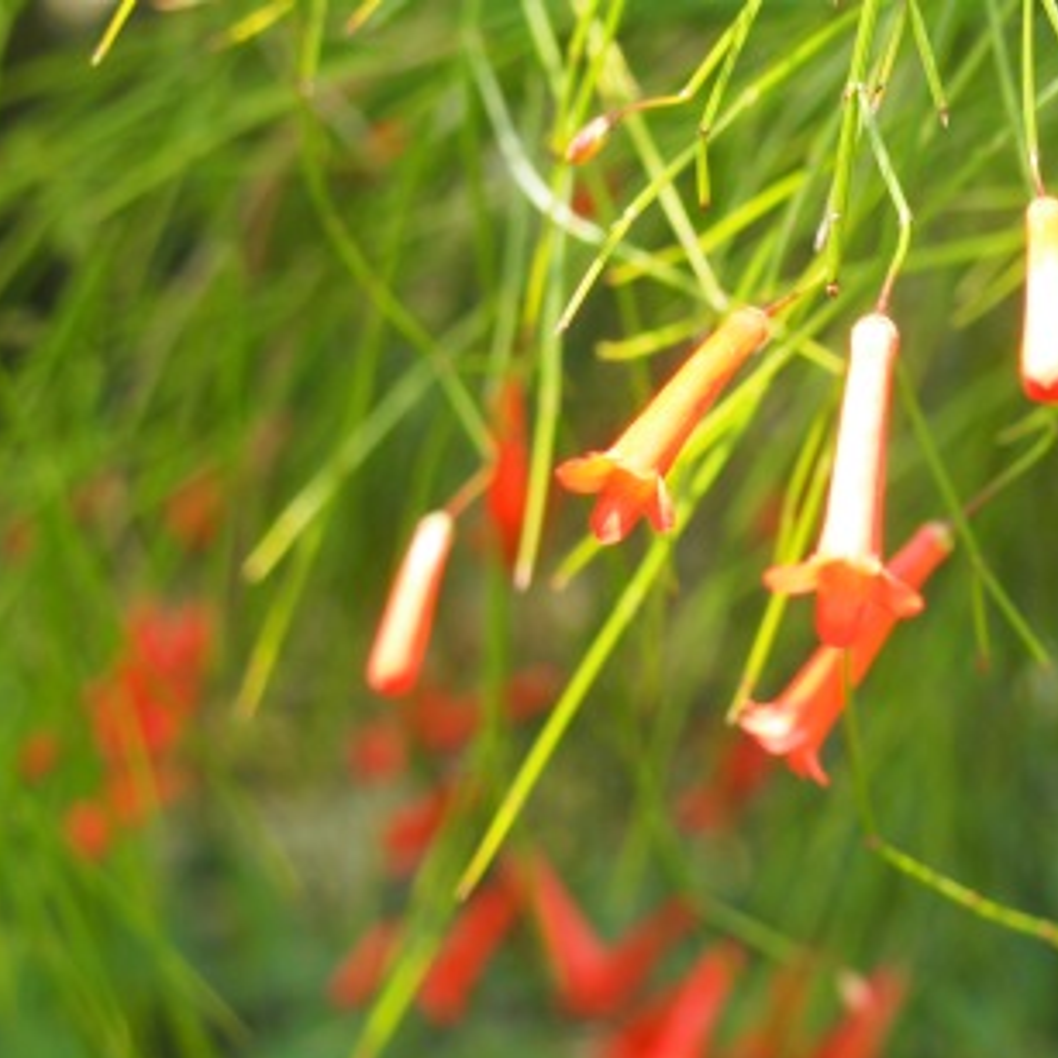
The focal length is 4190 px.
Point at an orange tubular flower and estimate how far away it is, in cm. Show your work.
Position in the image: (856, 504)
Edge pixels: (842, 646), (877, 315)
Apparent span = √((877 - 842)² + (646 - 315)²) = 333 px
True span ≈ 2.6 cm
Depth = focal length × true span / apparent span = 4190 × 2.6 / 333 = 32.7 cm
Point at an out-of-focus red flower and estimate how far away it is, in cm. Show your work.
Position in the image: (835, 670)
Edge pixels: (773, 753), (945, 529)
Apparent span = √((945 - 773)² + (753 - 529)²) = 282 px
True span ≈ 2.4 cm
Depth = focal length × true span / apparent span = 4190 × 2.4 / 282 = 35.7 cm
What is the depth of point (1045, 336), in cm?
32.2
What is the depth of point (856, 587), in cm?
33.4
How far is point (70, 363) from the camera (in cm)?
50.8
